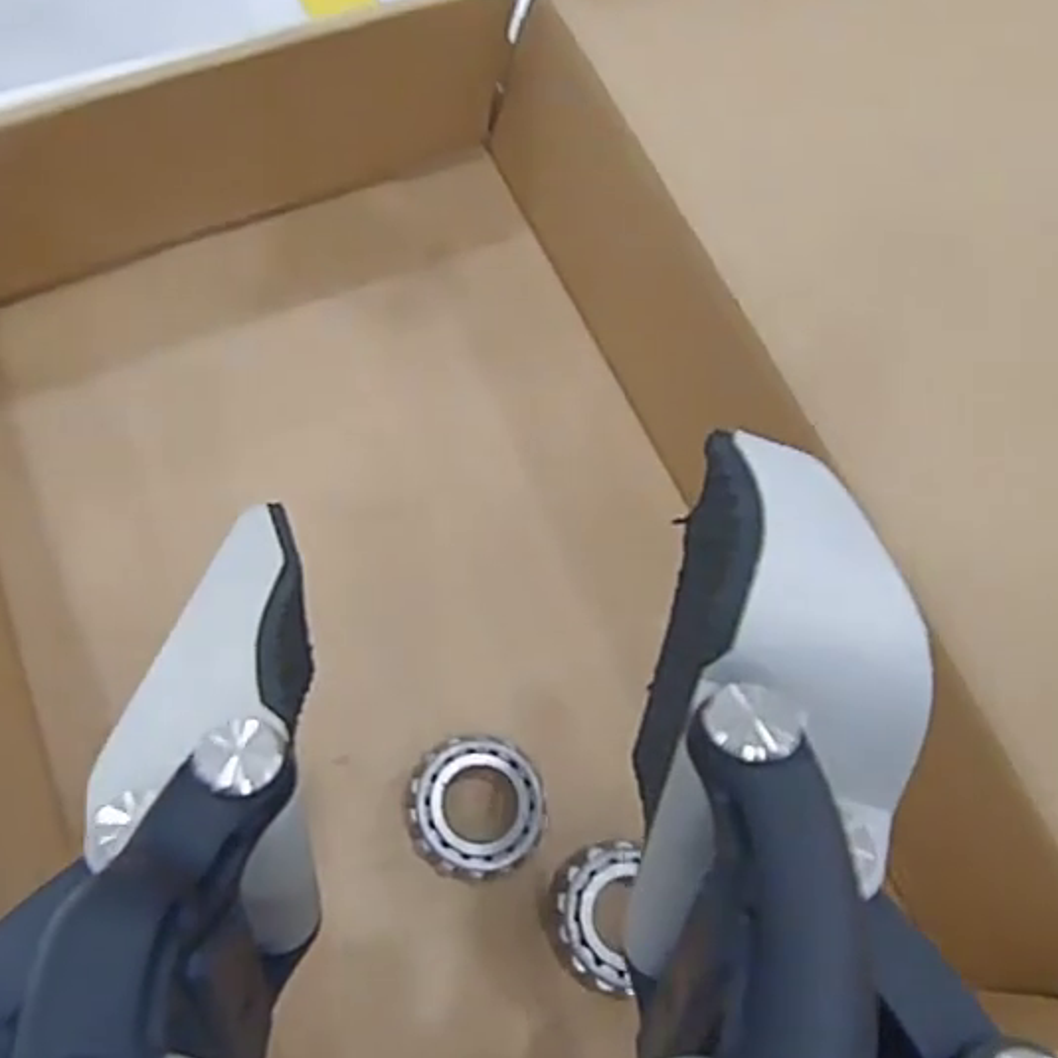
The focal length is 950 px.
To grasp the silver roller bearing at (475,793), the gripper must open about 3 centimetres.
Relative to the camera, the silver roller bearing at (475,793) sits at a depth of 25 centimetres.
